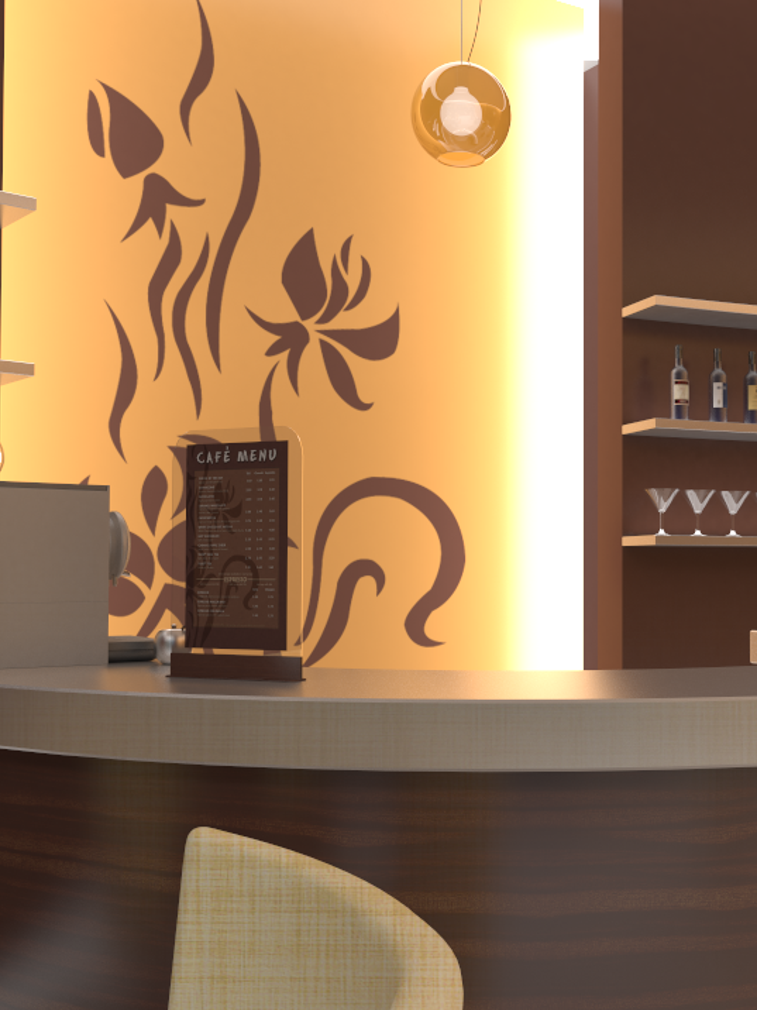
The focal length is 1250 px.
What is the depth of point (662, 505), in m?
4.59
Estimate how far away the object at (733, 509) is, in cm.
478.0
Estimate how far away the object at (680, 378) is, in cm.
468.2
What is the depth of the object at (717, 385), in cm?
475.3
